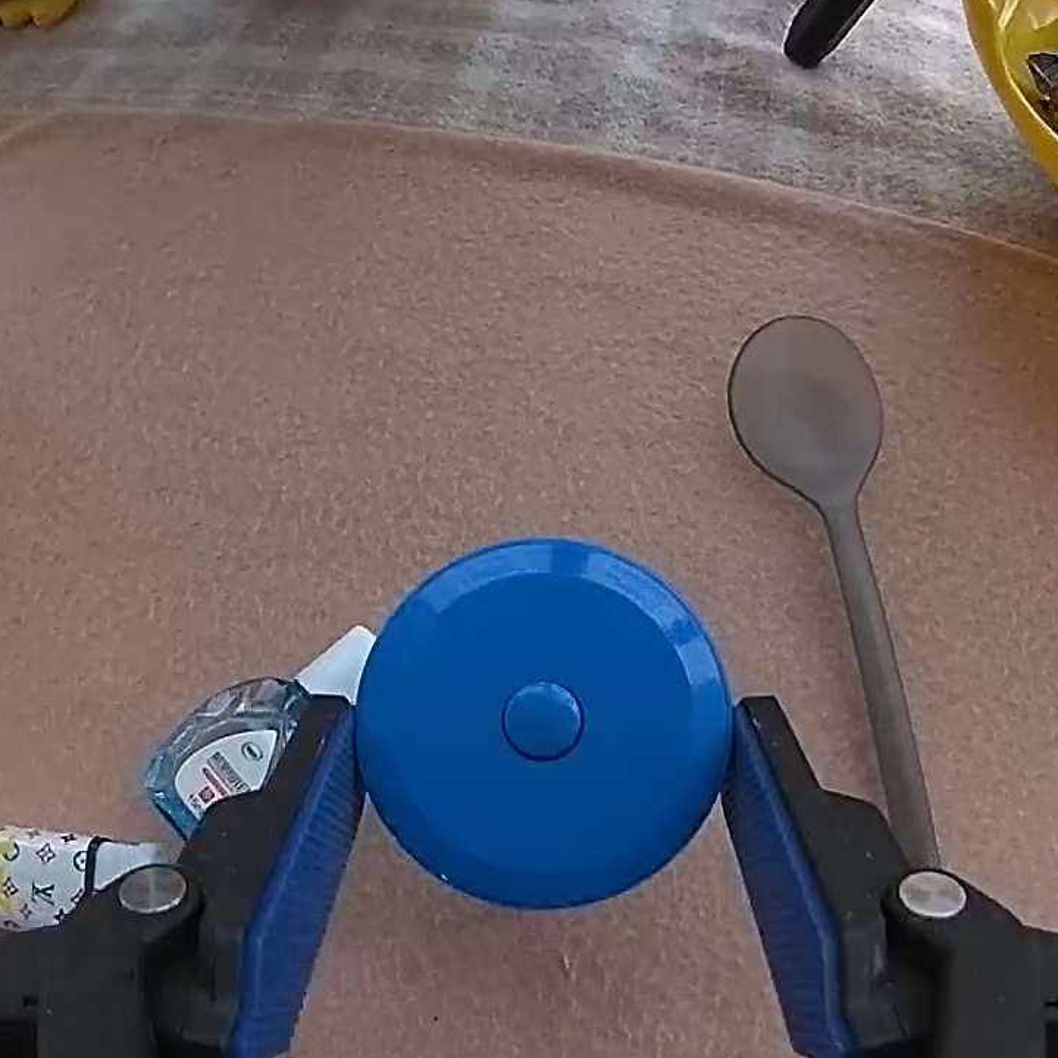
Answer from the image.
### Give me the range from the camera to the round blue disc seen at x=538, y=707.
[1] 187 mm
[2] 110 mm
2

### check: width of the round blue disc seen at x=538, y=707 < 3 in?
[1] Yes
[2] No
1

